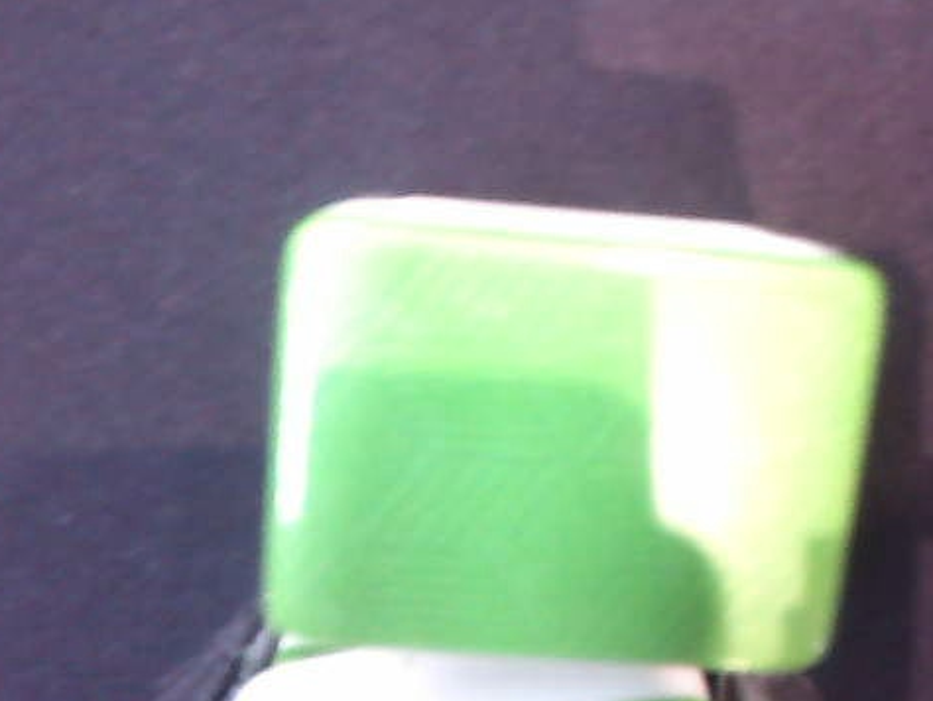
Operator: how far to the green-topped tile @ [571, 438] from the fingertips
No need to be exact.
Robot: 4 cm
